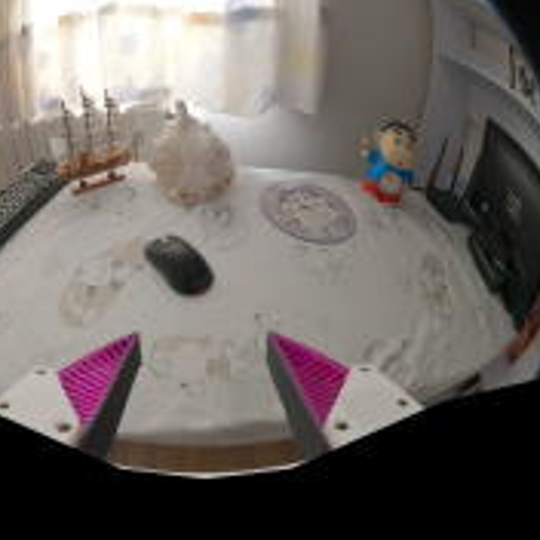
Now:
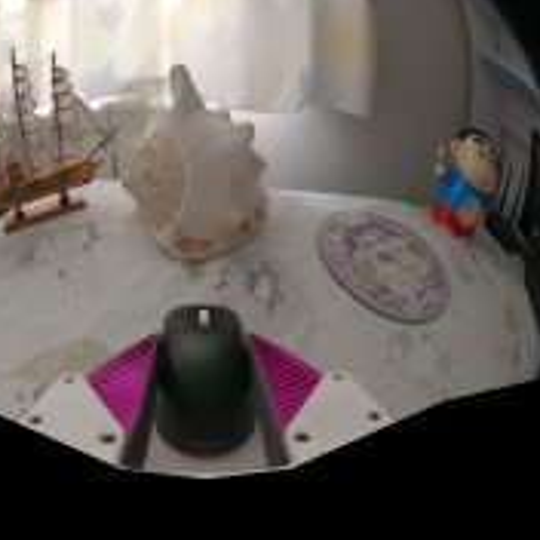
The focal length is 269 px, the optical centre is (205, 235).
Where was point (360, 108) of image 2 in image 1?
[311, 109]
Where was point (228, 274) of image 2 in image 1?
[206, 210]
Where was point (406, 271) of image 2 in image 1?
[317, 215]
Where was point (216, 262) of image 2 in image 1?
[200, 204]
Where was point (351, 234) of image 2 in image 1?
[284, 193]
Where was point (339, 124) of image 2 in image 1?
[298, 118]
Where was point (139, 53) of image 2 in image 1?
[151, 70]
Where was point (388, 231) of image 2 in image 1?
[314, 193]
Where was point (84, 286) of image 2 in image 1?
[132, 217]
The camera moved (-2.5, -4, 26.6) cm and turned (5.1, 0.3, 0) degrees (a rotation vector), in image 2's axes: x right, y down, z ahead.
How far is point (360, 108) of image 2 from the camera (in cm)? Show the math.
Same point in image 1: (311, 109)
Lens distortion: too large to triangulate
Depth ≈ 46.2 cm
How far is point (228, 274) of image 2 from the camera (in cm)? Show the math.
Same point in image 1: (206, 210)
Lens distortion: small
With the camera's turn undone = (206, 210) rotated by (-5.1, -0.3, 0) degrees = (205, 234)
Disparity in y = 234 − 274 = -40 px
Pixels from centre = 234 − 235 = -1 px
Depth = (focal length × move down − pixels from centre × move ahead) ÷ disparity = (269 × (-4) − (-1) × 26.6) ÷ (-40) = (-1076 − (-26.6)) ÷ (-40) = -1049.4 ÷ (-40) = 26.2 cm
